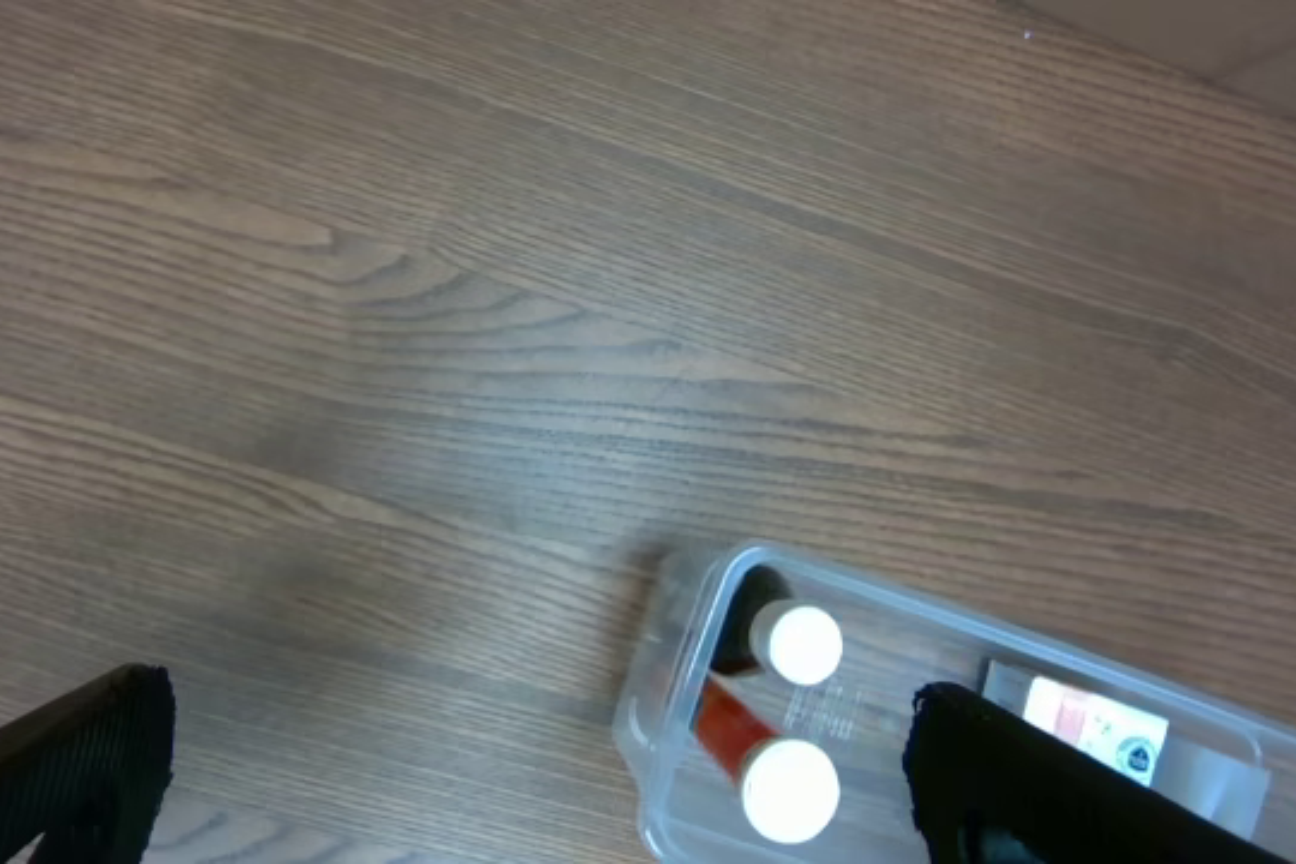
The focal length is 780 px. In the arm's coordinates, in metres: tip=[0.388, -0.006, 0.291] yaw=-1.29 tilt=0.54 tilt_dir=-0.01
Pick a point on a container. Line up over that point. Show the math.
Container: at (915, 639)
Spot straight below the gripper: (431, 537)
Offset right in the picture: about 0.266 m
Offset up in the picture: about -0.057 m
Picture right, in the arm's axes = (cos(yaw), sin(yaw)) = (cos(-1.29), sin(-1.29)) = (0.277, -0.961)
Picture up, in the arm's axes = (-sin(yaw), cos(yaw)) = (0.961, 0.277)
Move = offset right * picture right + offset up * picture up = 0.266 * (0.277, -0.961) + (-0.057) * (0.961, 0.277) = (0.019, -0.271) m
New position = tip + move = (0.388, -0.006) + (0.019, -0.271) = (0.407, -0.277) m
Distance to move = sqrt(0.019^2 + (-0.271)^2) = 0.272 m
Lined up already (within 0.02 m)? 0.272 >= 0.02, so no
